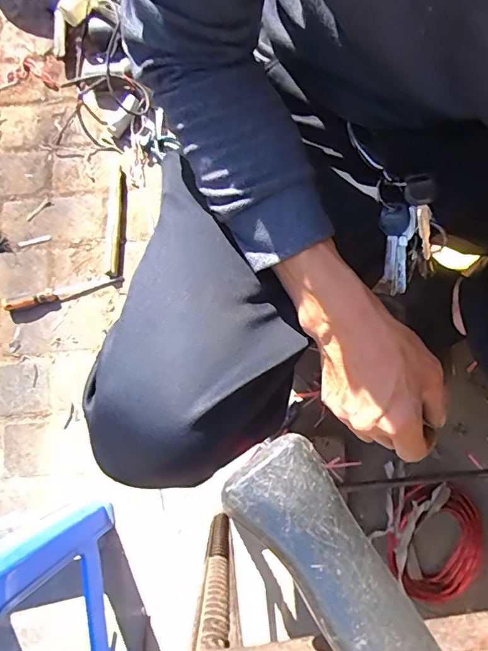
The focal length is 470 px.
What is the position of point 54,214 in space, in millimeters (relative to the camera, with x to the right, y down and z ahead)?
(-443, -259, 1087)

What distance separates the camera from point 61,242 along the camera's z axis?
1.076 metres

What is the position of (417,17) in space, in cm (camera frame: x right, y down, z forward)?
(10.0, -17.8, 26.9)

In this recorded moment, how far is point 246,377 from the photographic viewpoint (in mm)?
337

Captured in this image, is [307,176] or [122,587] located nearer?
[307,176]

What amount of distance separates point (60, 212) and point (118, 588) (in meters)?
0.820

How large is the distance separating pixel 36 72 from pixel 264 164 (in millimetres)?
1108

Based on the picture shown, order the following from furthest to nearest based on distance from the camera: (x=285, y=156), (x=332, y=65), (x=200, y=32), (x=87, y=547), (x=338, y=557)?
(x=87, y=547)
(x=332, y=65)
(x=285, y=156)
(x=200, y=32)
(x=338, y=557)

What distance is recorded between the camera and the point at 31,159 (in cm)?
113.3

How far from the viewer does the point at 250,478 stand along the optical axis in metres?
0.146

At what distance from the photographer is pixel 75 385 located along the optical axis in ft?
3.277

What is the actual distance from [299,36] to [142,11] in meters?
0.138

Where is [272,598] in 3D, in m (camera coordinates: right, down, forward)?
(0.044, 0.426, 0.724)

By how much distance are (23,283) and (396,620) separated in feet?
3.503

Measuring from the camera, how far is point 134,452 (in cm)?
31.6

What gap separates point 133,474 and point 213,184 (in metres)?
0.216

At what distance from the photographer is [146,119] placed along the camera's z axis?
1100 millimetres

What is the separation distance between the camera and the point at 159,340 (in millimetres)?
328

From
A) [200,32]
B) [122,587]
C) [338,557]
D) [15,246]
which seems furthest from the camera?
[15,246]

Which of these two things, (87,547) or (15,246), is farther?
(15,246)

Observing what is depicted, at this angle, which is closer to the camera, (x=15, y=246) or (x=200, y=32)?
(x=200, y=32)

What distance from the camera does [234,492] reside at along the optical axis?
0.480 feet

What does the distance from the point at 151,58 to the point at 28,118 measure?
999mm
